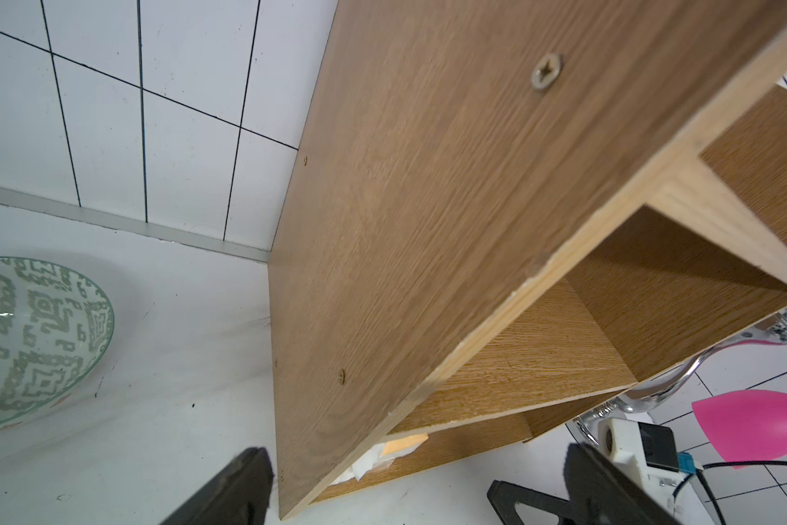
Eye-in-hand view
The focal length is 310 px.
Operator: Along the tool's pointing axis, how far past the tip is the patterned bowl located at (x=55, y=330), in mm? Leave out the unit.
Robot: 134
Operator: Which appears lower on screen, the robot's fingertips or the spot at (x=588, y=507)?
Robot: the spot at (x=588, y=507)
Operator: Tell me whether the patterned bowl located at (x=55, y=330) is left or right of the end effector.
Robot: left
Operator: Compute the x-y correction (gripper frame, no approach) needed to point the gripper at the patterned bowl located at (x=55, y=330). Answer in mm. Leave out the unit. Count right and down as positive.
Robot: -270, 51
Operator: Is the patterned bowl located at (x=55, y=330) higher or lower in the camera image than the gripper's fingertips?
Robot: higher
